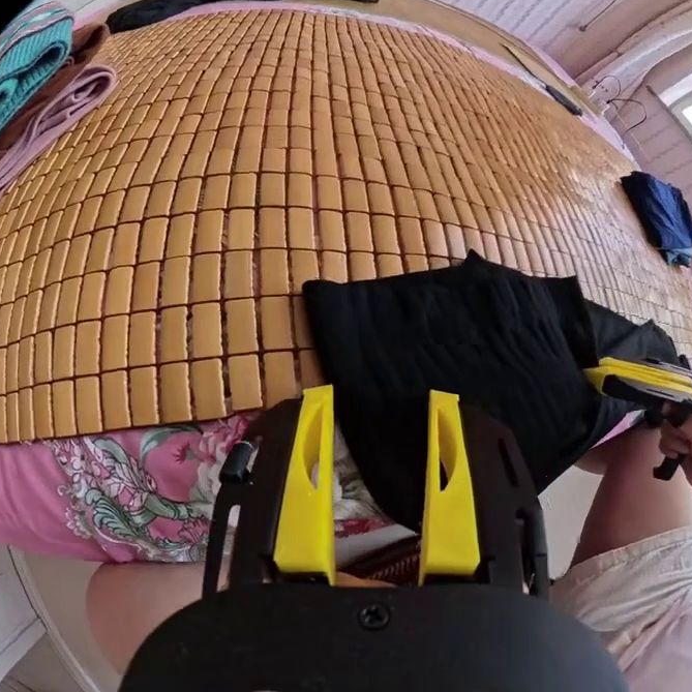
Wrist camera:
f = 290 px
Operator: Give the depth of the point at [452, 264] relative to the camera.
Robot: approximately 29.3 cm
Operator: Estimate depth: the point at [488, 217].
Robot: approximately 33.9 cm
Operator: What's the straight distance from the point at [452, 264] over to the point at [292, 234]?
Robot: approximately 16.6 cm
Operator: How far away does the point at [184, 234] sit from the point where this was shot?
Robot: approximately 23.9 cm
